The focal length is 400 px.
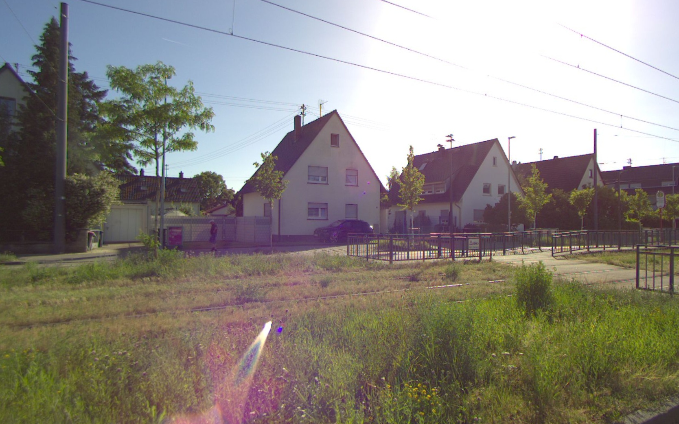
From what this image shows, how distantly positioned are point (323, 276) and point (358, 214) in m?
22.9

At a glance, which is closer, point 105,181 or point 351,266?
point 351,266

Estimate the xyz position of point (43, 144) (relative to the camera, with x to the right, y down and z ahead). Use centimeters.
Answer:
(-1370, -302, 1887)

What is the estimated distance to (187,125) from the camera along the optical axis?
12588 millimetres

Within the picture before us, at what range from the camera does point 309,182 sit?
30487 mm

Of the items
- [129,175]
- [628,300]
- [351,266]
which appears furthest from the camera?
[129,175]

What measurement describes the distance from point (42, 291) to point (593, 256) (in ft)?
56.2

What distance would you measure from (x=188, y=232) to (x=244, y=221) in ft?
15.5

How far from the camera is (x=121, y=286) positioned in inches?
345

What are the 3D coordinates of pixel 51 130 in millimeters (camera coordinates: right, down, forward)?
(-13843, -3755, 19617)

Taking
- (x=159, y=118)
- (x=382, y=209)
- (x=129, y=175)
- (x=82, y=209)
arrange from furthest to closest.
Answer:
1. (x=129, y=175)
2. (x=382, y=209)
3. (x=82, y=209)
4. (x=159, y=118)

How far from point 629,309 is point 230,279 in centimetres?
729

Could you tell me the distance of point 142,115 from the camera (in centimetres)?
1107

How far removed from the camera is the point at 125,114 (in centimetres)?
1106

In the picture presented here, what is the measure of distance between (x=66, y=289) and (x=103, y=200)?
44.8 feet

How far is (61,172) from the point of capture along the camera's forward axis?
18380mm

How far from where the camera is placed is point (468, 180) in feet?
128

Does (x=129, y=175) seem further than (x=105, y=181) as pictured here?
Yes

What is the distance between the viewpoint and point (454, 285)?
8699 millimetres

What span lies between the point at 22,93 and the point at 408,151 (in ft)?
72.2

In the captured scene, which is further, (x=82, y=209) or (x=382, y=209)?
(x=382, y=209)

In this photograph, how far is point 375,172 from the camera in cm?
3340

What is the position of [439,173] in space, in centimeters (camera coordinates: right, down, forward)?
(1049, -389, 4176)
